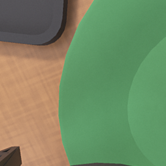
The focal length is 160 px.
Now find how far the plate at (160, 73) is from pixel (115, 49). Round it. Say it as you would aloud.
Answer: four centimetres
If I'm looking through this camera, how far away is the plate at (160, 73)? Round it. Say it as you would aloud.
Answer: eleven centimetres
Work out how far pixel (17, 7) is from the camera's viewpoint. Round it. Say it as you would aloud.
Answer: twelve centimetres
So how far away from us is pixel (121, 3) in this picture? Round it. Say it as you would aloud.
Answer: nine centimetres
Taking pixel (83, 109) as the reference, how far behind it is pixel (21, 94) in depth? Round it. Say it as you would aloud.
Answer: two centimetres
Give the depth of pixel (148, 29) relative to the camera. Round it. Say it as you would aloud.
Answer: ten centimetres
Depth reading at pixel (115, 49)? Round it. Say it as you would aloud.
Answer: eleven centimetres
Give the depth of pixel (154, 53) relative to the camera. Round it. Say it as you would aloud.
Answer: eleven centimetres
